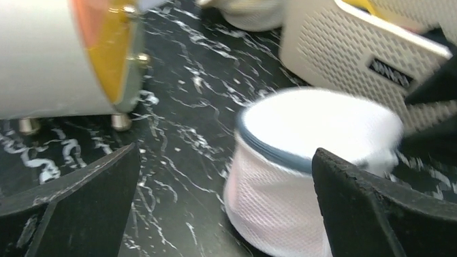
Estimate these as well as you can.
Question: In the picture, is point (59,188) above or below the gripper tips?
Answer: below

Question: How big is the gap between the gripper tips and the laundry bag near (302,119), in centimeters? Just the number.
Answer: 14.9

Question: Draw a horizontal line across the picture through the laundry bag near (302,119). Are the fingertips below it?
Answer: yes

